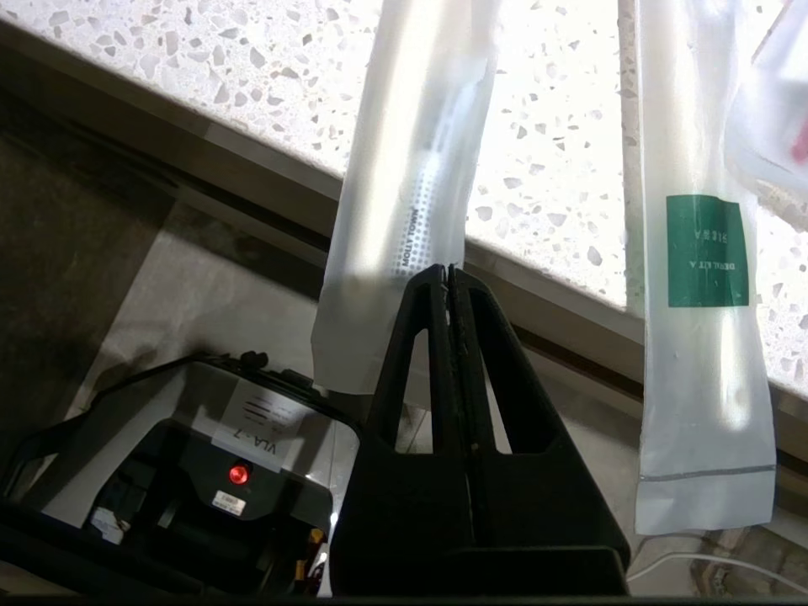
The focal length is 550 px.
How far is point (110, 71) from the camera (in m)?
0.15
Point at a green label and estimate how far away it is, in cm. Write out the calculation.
Position in the image: (704, 230)
Endpoints: (707, 195), (708, 306)
Span in the image = sqrt((708 - 707)**2 + (306 - 195)**2) = 111 px
Real span ~ 2.9 cm
Distance = focal length * real span / span in the image = 550 * 2.9 / 111 = 14.4 cm
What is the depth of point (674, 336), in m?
0.14
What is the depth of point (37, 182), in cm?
64.3
